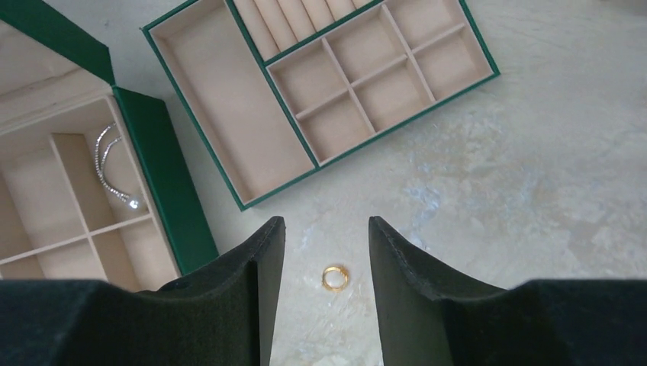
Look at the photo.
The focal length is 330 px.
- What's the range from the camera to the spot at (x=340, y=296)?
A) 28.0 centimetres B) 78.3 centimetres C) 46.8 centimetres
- A
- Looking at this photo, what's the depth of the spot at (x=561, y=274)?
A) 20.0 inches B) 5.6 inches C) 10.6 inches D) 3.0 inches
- C
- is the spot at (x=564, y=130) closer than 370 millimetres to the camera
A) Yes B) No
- A
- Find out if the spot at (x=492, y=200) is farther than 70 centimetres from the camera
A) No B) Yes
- A
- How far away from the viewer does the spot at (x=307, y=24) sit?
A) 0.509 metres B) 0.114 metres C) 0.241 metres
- C
